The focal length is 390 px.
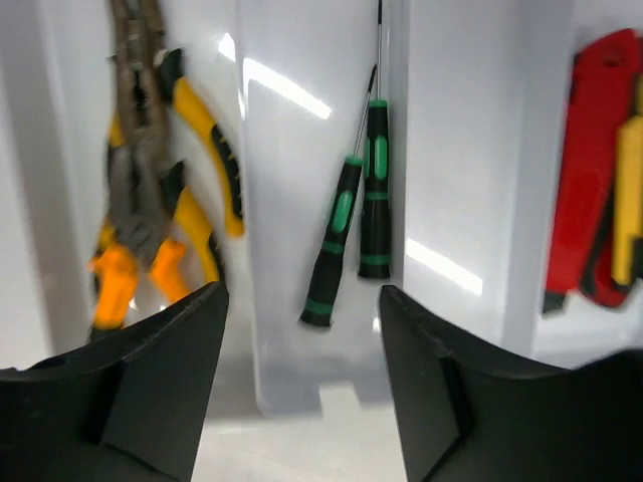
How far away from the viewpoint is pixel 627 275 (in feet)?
0.730

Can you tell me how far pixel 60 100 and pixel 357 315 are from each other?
7.69 inches

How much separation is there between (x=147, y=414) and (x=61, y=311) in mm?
155

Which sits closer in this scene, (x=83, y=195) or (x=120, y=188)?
(x=120, y=188)

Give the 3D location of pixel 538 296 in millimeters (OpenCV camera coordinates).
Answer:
(132, 29, 233)

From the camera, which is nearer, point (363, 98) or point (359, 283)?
point (363, 98)

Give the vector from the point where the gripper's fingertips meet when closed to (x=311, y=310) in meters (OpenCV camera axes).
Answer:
(0.002, 0.019, 0.073)

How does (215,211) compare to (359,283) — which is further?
(359,283)

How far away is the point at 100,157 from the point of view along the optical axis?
20.1 cm

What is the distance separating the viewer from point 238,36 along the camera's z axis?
0.193 metres

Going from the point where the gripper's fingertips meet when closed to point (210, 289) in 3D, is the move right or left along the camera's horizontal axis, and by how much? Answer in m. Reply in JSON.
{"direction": "left", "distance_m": 0.031}

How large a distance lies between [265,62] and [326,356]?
0.171 m

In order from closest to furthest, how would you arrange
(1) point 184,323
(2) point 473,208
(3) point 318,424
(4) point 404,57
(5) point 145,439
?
(5) point 145,439
(1) point 184,323
(4) point 404,57
(2) point 473,208
(3) point 318,424

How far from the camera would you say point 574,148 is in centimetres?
20.9

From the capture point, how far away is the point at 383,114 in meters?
0.203

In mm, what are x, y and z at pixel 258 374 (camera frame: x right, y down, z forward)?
(-33, 72, 223)

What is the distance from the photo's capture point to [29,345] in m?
0.226

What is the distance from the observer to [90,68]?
191 millimetres

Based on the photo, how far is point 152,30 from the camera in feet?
0.594

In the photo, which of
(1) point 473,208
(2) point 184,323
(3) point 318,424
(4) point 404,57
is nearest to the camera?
(2) point 184,323

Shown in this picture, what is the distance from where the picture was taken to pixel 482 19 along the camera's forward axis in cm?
20.3

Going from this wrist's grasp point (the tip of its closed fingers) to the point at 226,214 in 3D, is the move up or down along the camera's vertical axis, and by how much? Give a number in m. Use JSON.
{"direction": "up", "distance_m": 0.034}

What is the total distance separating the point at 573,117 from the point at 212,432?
282 mm

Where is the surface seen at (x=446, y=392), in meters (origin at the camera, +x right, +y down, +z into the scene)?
(0.025, 0.028, 0.076)

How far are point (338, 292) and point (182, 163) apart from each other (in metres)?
0.112

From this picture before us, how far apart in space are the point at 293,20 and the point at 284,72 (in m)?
0.025

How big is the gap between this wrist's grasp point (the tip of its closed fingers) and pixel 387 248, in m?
0.082
